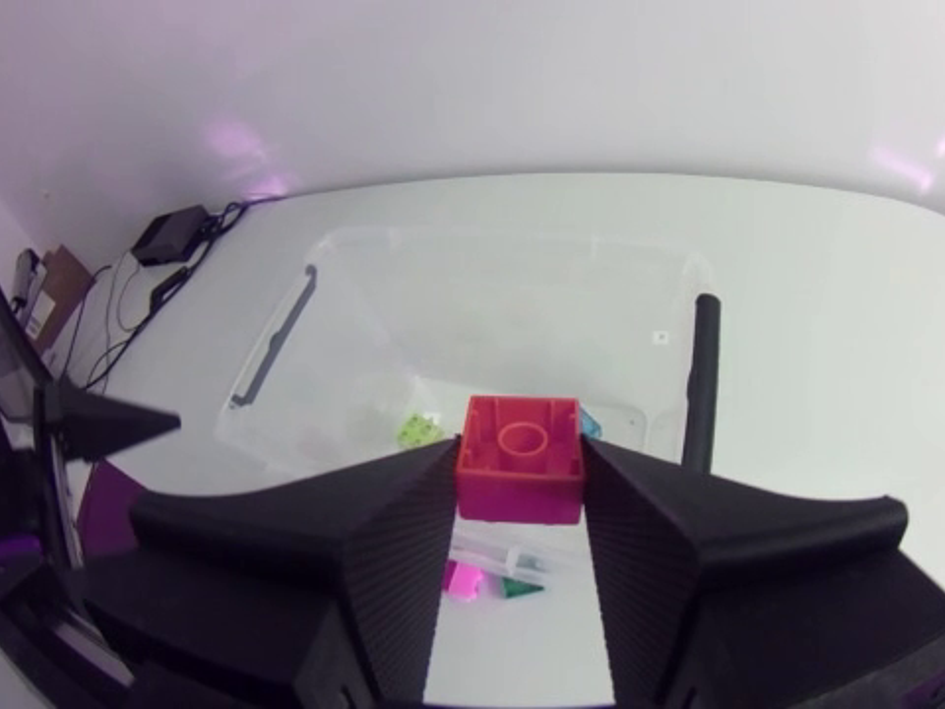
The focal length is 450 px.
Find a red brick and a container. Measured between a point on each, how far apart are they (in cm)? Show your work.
Red brick: pixel (518, 457), depth: about 10.2 cm
Container: pixel (503, 276), depth: about 30.0 cm
Gap across the image: about 6.8 cm
Depth gap = 30.0 - 10.2 = 19.8 cm
Straight-line distance = sqrt(gap across the image^2 + depth gap^2) = sqrt(6.8^2 + 19.8^2) = 20.9 cm
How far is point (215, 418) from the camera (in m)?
0.464
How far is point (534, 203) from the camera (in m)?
0.562
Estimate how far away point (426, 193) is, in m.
0.626
